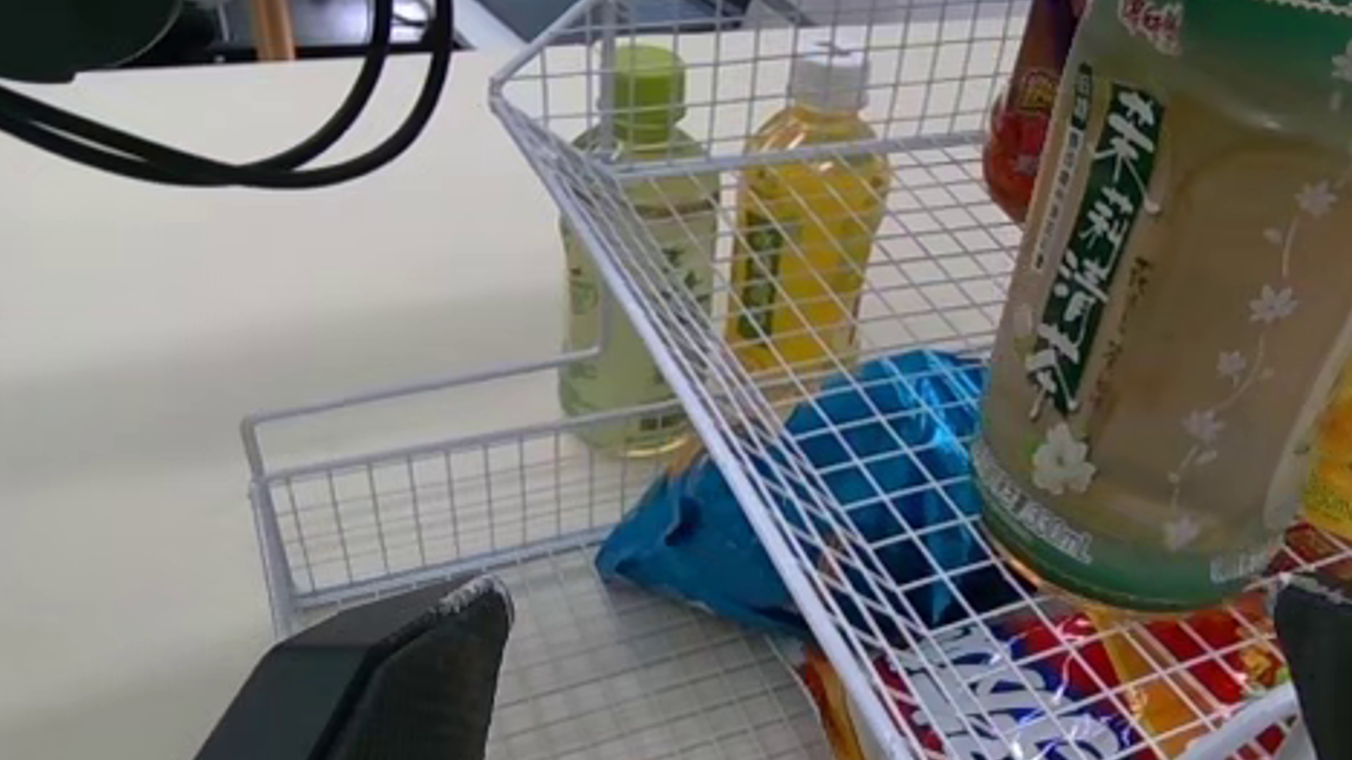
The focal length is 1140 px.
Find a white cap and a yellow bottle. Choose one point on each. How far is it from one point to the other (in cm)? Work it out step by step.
White cap: pixel (827, 79), depth: about 39.4 cm
Yellow bottle: pixel (810, 218), depth: about 40.6 cm
Difference in the image plane: about 4.6 cm
Depth difference = 40.6 - 39.4 = 1.2 cm
Total distance = sqrt(difference in the image plane^2 + depth difference^2) = sqrt(4.6^2 + 1.2^2) = 4.8 cm
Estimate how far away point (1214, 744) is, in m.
0.128
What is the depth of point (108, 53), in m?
0.252
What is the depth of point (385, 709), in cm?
7.3
